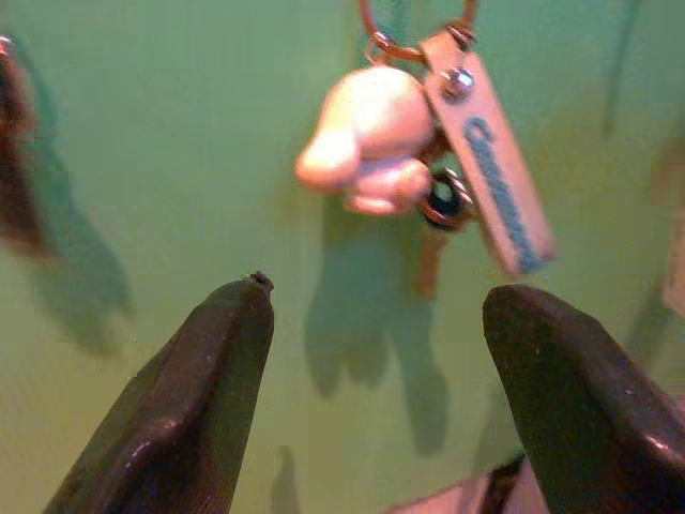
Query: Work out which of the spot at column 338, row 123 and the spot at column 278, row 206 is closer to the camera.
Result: The spot at column 338, row 123.
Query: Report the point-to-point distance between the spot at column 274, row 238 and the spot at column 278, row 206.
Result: Roughly 11 millimeters.
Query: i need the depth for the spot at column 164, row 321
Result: Roughly 137 millimeters.
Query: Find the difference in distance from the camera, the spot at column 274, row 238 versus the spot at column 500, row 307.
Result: Roughly 40 millimeters.
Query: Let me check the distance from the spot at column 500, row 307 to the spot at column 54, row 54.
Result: Roughly 111 millimeters.
